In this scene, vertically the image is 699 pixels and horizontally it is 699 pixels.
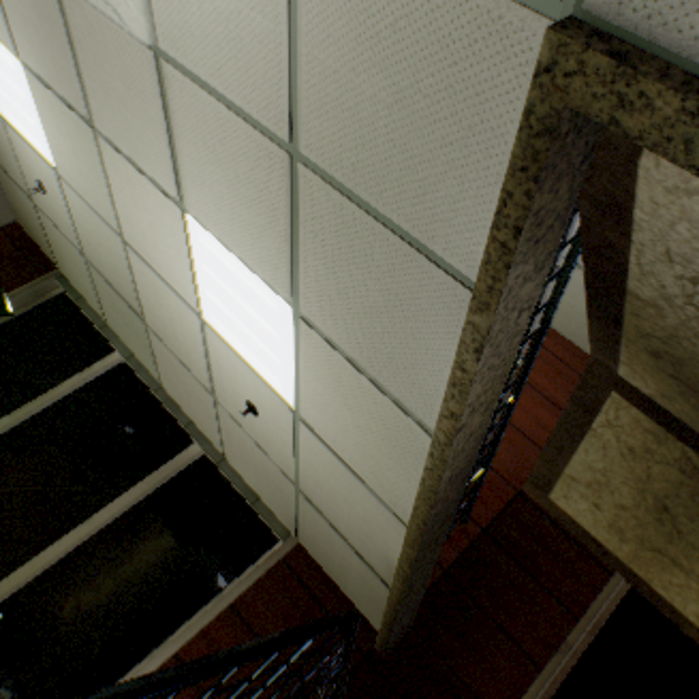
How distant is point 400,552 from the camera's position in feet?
13.1

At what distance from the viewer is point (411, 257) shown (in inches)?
98.1

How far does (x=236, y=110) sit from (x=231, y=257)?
103 centimetres

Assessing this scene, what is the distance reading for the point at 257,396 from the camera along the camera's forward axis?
471 cm

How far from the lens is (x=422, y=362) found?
9.34 feet

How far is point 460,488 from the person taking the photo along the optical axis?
3565 millimetres

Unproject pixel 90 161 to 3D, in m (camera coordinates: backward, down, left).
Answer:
(-4.72, -1.33, 1.79)

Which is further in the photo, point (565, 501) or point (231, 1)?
point (565, 501)

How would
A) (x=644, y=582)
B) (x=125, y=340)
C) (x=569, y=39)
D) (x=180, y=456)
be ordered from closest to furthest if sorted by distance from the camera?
(x=569, y=39)
(x=644, y=582)
(x=180, y=456)
(x=125, y=340)

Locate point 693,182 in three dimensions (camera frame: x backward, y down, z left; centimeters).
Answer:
(-173, -44, -91)

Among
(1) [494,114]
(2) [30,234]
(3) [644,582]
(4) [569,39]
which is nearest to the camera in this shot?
(4) [569,39]

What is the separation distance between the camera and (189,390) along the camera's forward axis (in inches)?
237

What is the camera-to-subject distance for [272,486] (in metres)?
5.62

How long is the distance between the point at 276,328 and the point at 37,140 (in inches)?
122

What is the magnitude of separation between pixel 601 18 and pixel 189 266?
3322 mm

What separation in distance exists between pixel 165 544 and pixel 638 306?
4.55m

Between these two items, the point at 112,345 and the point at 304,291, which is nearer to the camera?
the point at 304,291

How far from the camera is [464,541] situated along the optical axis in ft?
19.7

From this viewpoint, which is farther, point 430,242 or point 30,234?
point 30,234

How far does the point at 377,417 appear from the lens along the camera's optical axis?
347 cm

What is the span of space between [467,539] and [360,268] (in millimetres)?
3852

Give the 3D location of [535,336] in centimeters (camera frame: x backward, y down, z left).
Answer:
(-399, -9, -110)

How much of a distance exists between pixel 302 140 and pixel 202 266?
5.76 ft
